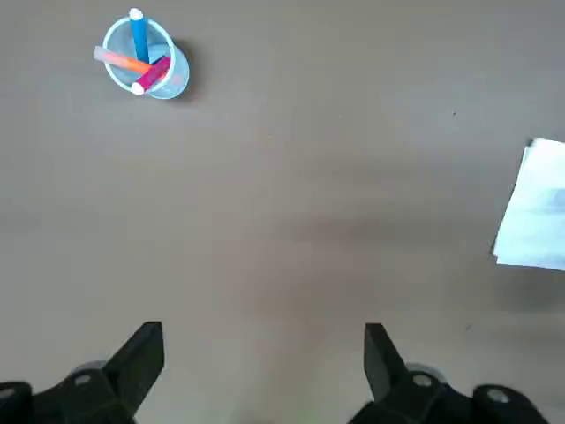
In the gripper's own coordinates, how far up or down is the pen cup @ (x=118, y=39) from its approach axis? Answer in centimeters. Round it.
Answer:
up by 24cm
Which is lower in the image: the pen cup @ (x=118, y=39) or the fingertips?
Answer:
the fingertips
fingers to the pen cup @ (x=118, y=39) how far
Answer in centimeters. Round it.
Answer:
45cm
